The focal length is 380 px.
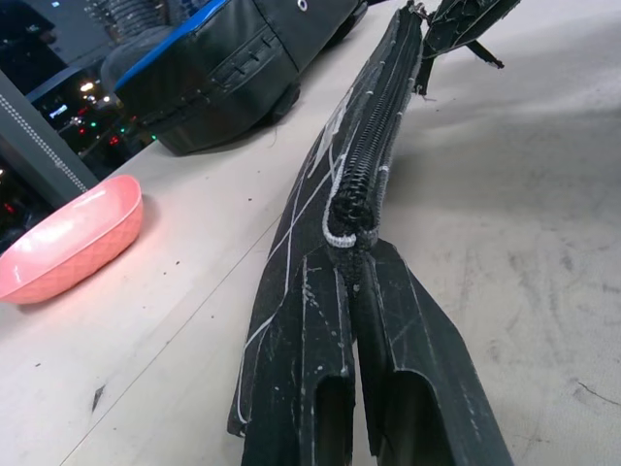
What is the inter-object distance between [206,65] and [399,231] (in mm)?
259

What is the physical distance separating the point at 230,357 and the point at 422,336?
0.143 meters

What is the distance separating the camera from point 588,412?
0.352 ft

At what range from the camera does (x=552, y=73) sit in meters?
0.251

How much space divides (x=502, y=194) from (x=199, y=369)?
0.172 meters

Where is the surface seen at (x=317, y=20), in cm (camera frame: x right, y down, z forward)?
(0.9, -24.6, 43.4)

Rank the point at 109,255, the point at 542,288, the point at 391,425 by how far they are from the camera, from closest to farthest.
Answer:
the point at 391,425
the point at 542,288
the point at 109,255

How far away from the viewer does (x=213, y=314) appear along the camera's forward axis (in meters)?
0.218

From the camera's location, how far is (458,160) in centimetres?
22.2

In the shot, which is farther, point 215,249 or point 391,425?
point 215,249

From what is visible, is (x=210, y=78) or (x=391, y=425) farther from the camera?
(x=210, y=78)

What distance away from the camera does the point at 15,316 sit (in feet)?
1.076

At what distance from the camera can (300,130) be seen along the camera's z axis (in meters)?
0.377

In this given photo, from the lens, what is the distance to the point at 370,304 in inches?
2.76

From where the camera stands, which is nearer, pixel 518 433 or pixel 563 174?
pixel 518 433

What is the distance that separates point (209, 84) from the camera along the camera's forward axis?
364mm

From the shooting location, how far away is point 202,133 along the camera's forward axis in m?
0.421

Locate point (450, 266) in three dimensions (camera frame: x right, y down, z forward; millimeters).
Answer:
(62, 13, 168)

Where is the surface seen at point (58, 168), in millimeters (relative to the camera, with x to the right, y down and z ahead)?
(-456, -125, 692)

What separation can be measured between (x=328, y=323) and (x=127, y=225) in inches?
11.60

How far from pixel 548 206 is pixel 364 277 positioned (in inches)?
5.42

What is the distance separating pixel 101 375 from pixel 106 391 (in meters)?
0.017

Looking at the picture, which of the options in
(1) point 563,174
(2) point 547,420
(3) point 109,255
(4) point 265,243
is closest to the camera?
(2) point 547,420
